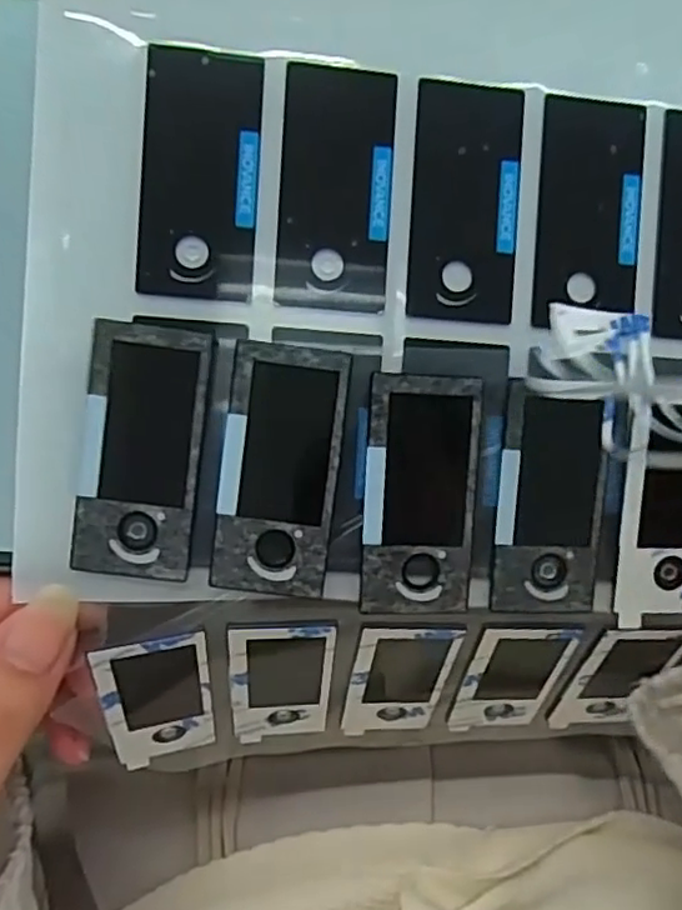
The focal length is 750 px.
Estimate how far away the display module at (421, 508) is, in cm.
18.2
